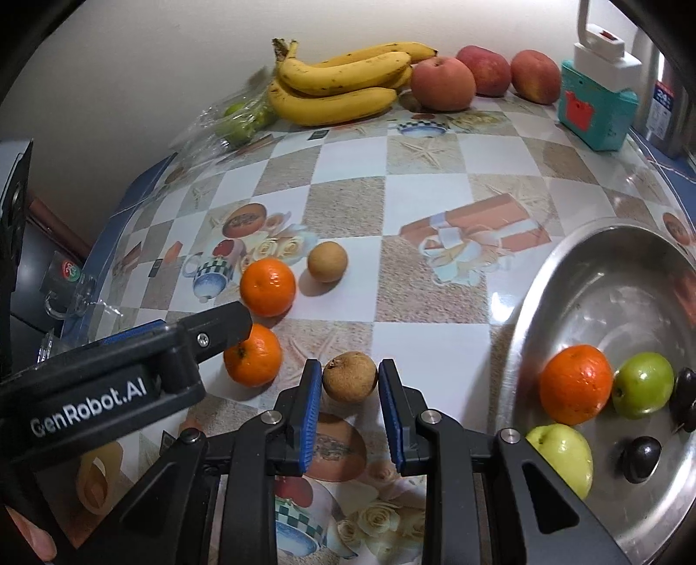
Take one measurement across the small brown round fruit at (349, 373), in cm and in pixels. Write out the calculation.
Actual size: about 2.4 cm
Edge pixels: (349, 351), (349, 402)
Size in pixels = 402 - 351 = 51 px
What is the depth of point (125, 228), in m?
0.340
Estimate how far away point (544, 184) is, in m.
0.152
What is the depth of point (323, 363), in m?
0.152
